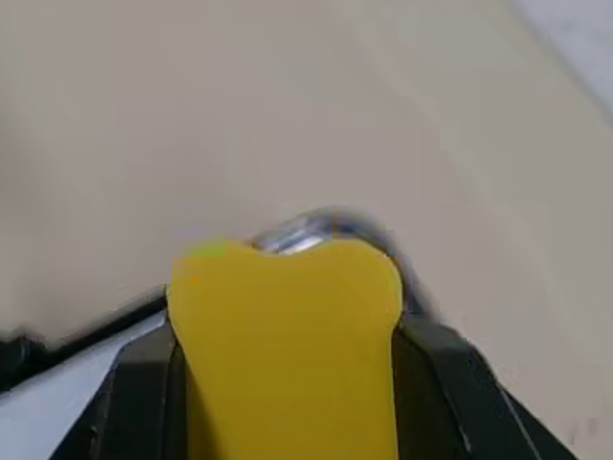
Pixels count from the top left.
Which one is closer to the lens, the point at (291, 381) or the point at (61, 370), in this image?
point at (291, 381)
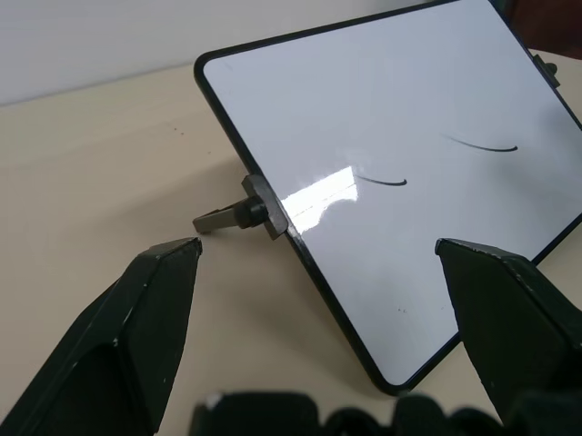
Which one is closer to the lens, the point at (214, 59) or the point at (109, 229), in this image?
point at (214, 59)
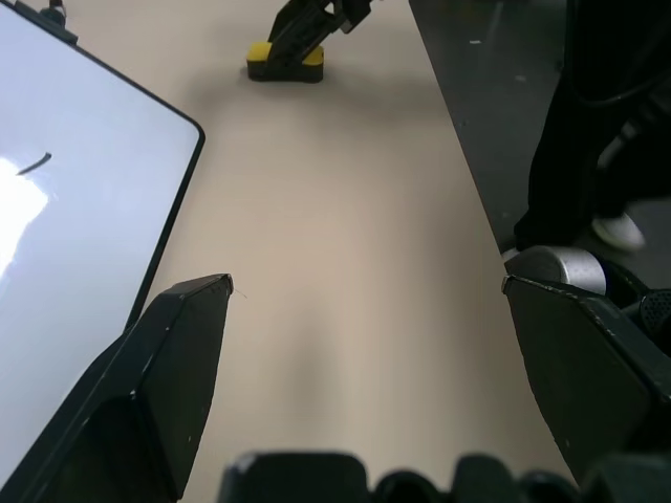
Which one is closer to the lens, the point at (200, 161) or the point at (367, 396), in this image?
point at (367, 396)
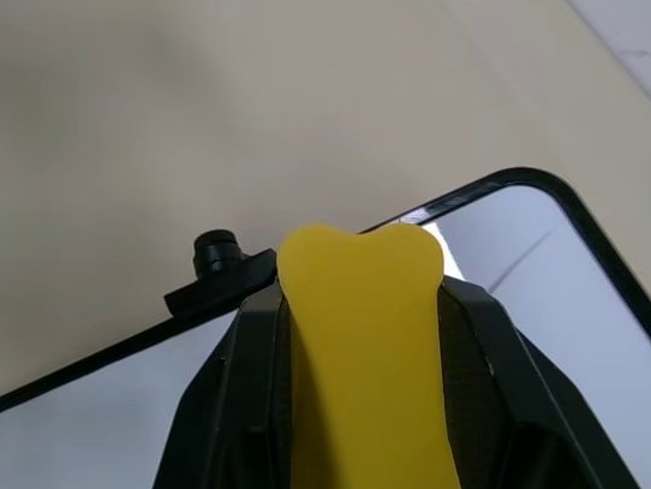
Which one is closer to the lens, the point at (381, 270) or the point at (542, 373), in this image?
point at (542, 373)
